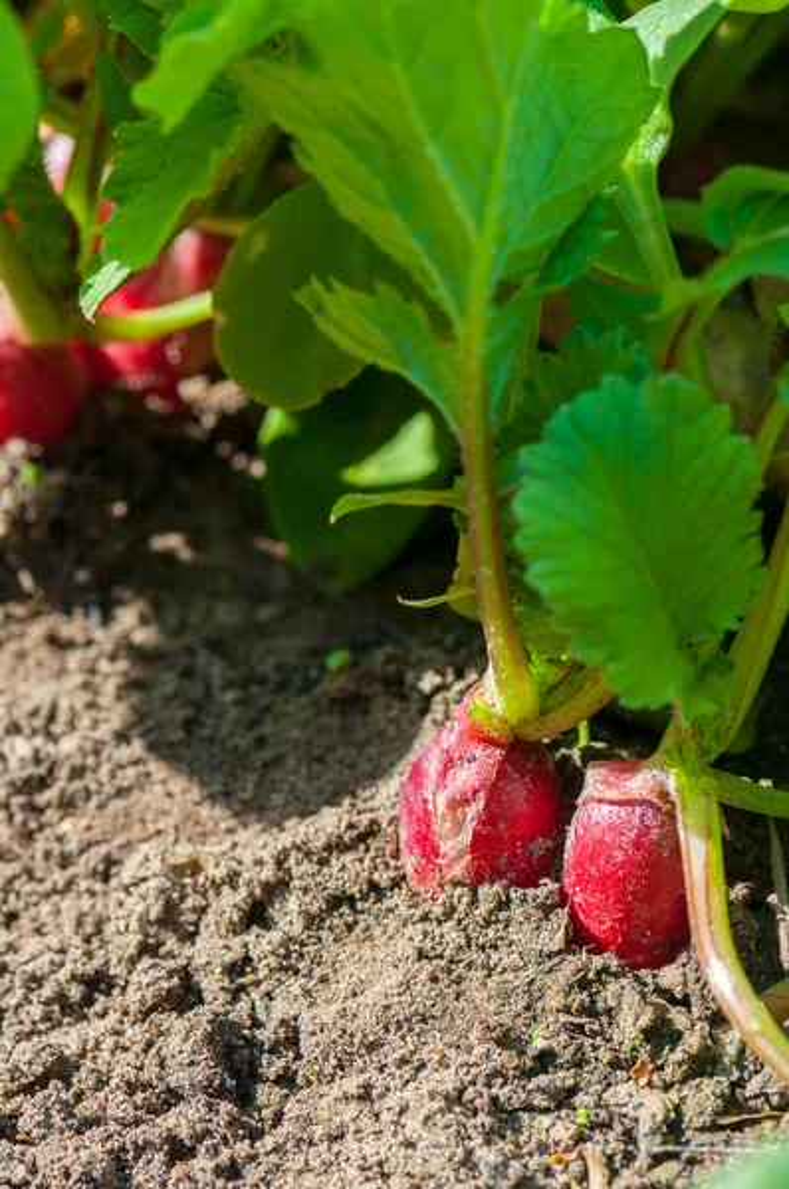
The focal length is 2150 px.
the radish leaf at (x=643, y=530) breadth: 0.036 metres
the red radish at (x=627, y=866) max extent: 0.035 metres
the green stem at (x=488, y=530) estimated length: 0.072 metres
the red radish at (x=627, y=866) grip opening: 0.020 metres
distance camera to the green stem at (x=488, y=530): 0.347 metres
